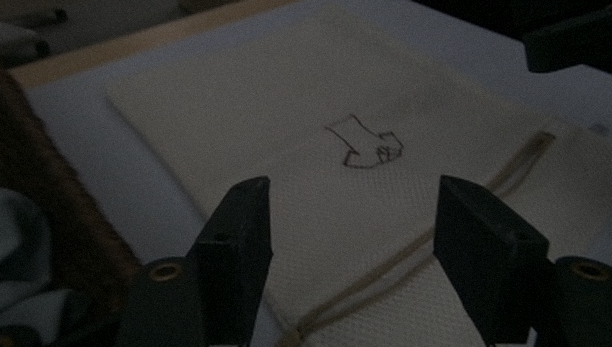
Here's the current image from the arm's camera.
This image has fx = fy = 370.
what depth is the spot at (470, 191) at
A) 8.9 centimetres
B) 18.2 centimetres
A
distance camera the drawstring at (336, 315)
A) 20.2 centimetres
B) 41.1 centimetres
A
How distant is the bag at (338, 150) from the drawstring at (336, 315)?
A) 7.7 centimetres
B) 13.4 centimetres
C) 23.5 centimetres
B
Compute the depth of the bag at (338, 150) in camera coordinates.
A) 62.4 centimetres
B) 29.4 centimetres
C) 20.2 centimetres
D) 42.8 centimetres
B
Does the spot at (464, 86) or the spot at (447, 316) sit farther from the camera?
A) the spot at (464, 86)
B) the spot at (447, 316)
A
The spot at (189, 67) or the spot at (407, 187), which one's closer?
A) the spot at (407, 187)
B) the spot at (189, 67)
A
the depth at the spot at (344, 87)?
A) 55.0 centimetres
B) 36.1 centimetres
B
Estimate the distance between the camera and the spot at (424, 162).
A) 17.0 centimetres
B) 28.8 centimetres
B
